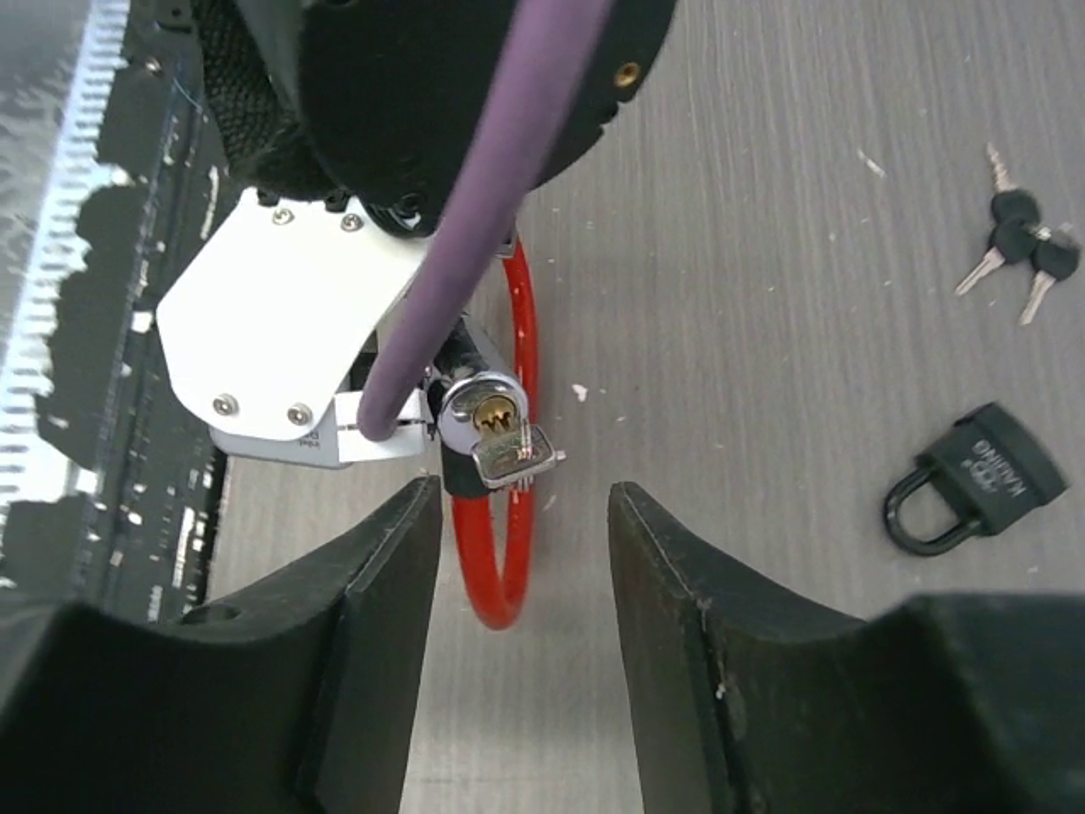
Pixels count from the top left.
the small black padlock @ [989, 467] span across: 53 millimeters
